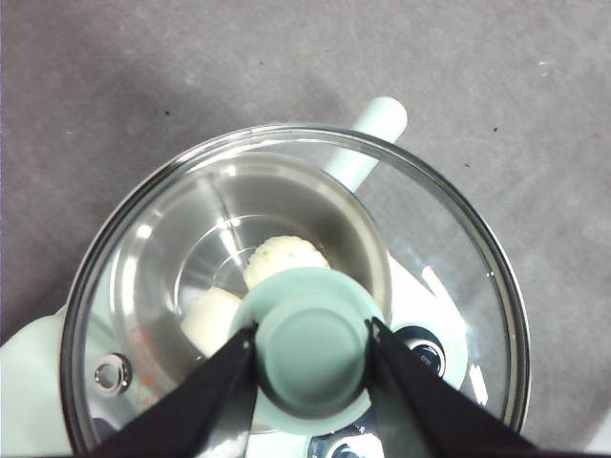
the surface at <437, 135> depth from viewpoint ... 439 mm
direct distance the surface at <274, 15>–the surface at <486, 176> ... 270 mm
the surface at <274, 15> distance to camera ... 444 mm
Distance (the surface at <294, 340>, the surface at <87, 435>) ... 86 mm
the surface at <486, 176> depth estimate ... 436 mm
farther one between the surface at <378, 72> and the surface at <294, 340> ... the surface at <378, 72>
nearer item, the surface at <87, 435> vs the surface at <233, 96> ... the surface at <87, 435>
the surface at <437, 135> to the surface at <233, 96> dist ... 206 mm
